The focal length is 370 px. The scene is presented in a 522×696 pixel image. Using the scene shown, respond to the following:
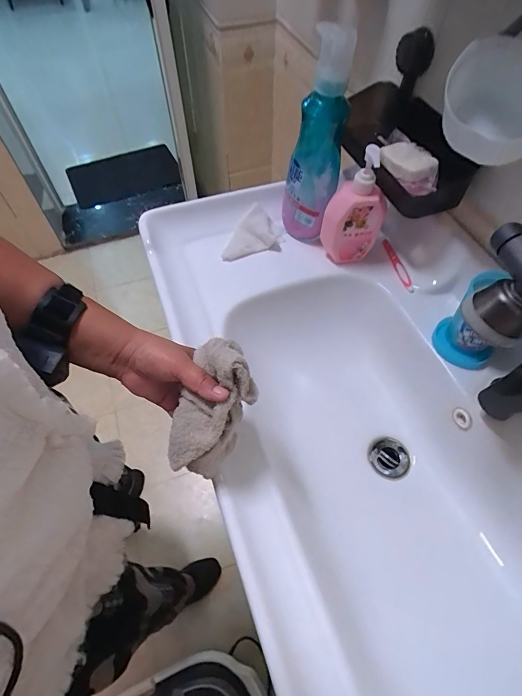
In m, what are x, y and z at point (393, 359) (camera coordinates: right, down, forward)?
(0.205, 0.018, 0.577)

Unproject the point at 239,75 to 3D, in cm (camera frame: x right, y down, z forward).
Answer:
(-5.8, -75.2, 103.2)

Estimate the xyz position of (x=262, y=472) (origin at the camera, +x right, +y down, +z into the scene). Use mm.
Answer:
(2, 150, 450)

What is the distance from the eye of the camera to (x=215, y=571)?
1086mm

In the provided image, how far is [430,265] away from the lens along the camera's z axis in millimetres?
618

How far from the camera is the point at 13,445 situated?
8.75 inches

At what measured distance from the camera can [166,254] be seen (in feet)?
2.06

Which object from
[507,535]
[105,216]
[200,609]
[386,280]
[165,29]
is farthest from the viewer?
[105,216]

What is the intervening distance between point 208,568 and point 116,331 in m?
0.97

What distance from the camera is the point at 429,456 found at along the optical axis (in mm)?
558

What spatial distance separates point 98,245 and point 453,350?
1702 mm

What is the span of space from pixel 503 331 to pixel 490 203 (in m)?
0.29

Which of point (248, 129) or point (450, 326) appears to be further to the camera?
point (248, 129)

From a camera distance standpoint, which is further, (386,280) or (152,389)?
(386,280)

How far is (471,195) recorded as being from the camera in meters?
0.51

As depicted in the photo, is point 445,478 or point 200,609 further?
point 200,609

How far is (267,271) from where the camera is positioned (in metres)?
0.64

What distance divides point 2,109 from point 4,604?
183.2cm

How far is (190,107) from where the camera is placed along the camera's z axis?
1.47m

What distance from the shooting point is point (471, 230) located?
57.2cm

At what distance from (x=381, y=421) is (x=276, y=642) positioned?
0.34m

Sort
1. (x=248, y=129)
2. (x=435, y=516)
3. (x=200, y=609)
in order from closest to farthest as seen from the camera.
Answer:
(x=435, y=516) → (x=200, y=609) → (x=248, y=129)

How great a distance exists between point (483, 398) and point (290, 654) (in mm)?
351
